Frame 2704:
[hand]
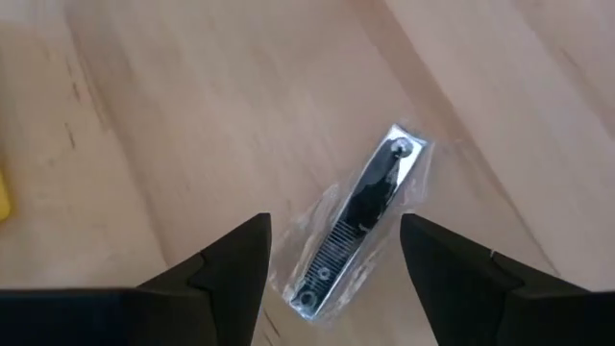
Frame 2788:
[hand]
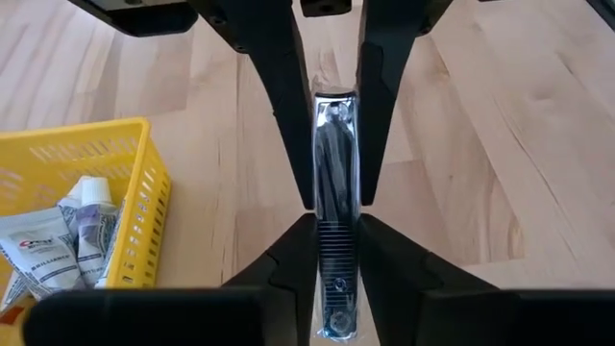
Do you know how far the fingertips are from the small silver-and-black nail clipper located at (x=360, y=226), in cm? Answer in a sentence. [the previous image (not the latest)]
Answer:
The gap between the jaw tips and the small silver-and-black nail clipper located at (x=360, y=226) is about 1.3 cm.
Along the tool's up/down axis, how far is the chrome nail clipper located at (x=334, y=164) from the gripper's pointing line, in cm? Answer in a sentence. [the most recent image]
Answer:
According to the wrist camera, the chrome nail clipper located at (x=334, y=164) sits relative to the claw's center line at 2.5 cm up.
